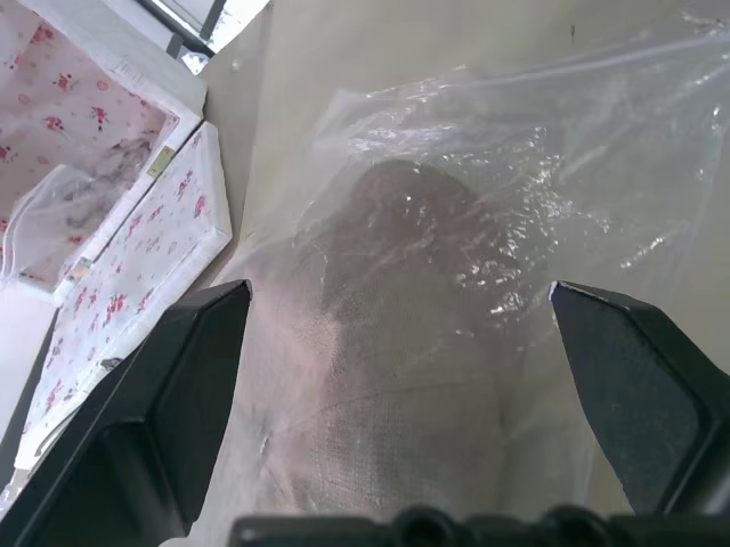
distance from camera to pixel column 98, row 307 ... 38 centimetres
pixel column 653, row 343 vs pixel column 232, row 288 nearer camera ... pixel column 653, row 343
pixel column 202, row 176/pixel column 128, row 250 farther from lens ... pixel column 128, row 250
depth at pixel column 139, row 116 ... 47 centimetres
